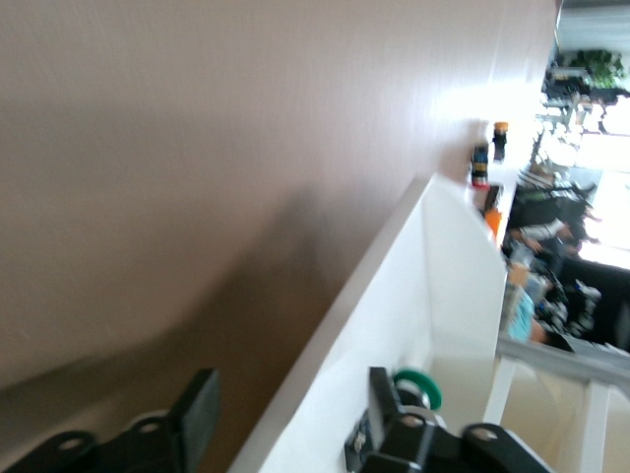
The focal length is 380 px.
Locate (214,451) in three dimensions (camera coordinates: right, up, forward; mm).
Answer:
(-69, -140, 252)

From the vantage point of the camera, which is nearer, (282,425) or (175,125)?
(282,425)

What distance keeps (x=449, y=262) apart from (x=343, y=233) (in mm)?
91

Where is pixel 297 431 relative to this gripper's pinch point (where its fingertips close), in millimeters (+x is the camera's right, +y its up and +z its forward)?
(2, -19, -2)

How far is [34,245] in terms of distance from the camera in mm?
137

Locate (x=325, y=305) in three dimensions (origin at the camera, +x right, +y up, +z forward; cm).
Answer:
(0.6, -5.7, 33.7)

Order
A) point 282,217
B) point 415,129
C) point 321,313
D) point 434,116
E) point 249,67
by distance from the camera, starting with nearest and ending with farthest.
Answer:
point 249,67
point 282,217
point 321,313
point 415,129
point 434,116

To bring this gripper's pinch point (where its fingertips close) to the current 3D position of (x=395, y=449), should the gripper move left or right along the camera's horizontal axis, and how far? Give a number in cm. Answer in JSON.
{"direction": "right", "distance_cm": 3.0}

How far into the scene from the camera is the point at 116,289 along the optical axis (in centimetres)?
16.7

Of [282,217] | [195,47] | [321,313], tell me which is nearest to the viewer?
[195,47]

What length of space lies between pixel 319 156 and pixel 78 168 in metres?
0.164

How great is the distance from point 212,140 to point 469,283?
0.229 m

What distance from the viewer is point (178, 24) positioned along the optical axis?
161mm

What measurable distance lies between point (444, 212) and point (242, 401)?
193 millimetres

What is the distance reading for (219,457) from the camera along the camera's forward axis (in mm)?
258

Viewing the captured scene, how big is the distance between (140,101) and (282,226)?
122 millimetres

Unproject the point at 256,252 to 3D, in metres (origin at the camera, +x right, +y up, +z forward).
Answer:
(-0.039, -0.008, 0.242)

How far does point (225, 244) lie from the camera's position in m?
0.217

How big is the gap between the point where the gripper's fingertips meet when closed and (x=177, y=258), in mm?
85

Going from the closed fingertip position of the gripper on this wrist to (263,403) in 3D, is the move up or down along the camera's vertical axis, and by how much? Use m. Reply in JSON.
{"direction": "down", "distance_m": 0.061}

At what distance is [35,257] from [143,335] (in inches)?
2.53

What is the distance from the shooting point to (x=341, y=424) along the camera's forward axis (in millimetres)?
216

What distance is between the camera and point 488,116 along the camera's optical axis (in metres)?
0.711

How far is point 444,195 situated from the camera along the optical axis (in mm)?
254

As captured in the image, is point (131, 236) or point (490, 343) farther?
point (490, 343)

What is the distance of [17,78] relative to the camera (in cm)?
12.1

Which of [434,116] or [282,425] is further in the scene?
[434,116]
